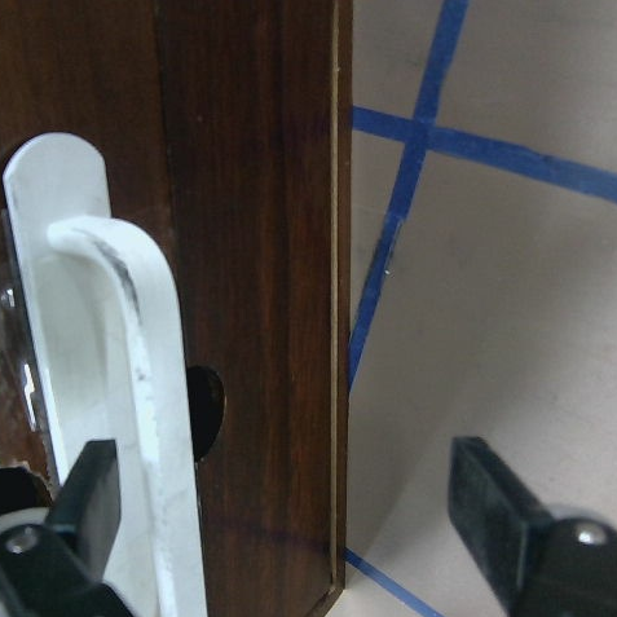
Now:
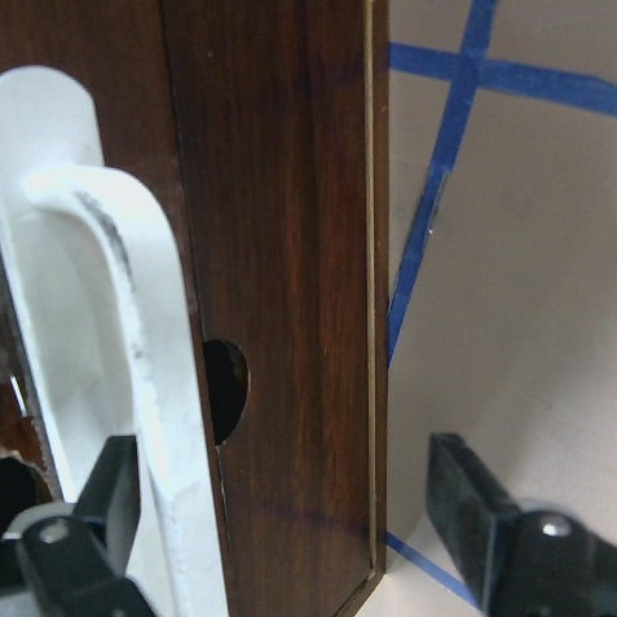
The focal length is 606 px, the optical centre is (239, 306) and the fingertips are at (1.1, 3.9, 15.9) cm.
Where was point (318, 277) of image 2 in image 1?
[288, 311]
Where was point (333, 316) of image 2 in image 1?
[300, 346]
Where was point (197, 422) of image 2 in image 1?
[188, 437]
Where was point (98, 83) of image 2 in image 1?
[108, 145]
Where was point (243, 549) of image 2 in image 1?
[216, 559]
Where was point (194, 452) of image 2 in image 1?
[184, 462]
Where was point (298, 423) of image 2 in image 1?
[267, 443]
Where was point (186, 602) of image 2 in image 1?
[172, 598]
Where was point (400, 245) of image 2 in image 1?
[360, 283]
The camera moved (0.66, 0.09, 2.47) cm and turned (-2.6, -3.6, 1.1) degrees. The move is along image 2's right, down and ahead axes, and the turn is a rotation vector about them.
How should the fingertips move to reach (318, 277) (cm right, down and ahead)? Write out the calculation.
Same point in image 1: (288, 311)
Lens distortion: small
Without the rotation = (288, 311) rotated by (2.6, 3.6, -1.1) degrees = (326, 282)
Disparity in x = 326 − 318 = 8 px, too small to triangulate
Depth by eye ≈ 23.2 cm
Right of the camera = (x − centre x) × depth / focal length = (318 − 239) × 23.2 / 606 = 3.0 cm
Down from the camera = (y − centre y) × depth / focal length = (277 − 306) × 23.2 / 606 = -1.1 cm
Offset = (right, down, depth) − fingertips = (3.0, -1.1, 23.2) − (1.1, 3.9, 15.9) = (1.9, -5.0, 7.3) cm
Would closing now pinch that exact spot? no
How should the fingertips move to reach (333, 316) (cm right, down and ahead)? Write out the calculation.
Same point in image 1: (300, 346)
Lens distortion: small
Without the rotation = (300, 346) rotated by (2.6, 3.6, -1.1) degrees = (339, 317)
Disparity in x = 339 − 333 = 6 px, too small to triangulate
Depth by eye ≈ 24.4 cm
Right of the camera = (x − centre x) × depth / focal length = (333 − 239) × 24.4 / 606 = 3.8 cm
Down from the camera = (y − centre y) × depth / focal length = (316 − 306) × 24.4 / 606 = 0.4 cm
Offset = (right, down, depth) − fingertips = (3.8, 0.4, 24.4) − (1.1, 3.9, 15.9) = (2.7, -3.5, 8.5) cm
Would closing now pinch that exact spot? no
